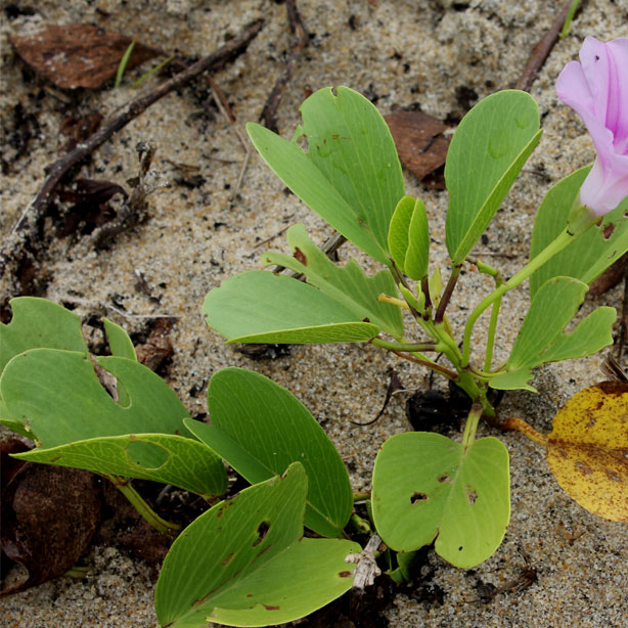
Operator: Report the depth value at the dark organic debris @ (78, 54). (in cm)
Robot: 40.4 cm
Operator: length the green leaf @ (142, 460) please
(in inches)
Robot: 2.1 in
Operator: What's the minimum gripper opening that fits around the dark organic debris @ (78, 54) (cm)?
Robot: 2.3 cm
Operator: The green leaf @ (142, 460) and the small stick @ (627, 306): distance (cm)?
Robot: 15.8 cm
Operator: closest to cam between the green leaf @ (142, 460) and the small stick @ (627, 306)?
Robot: the green leaf
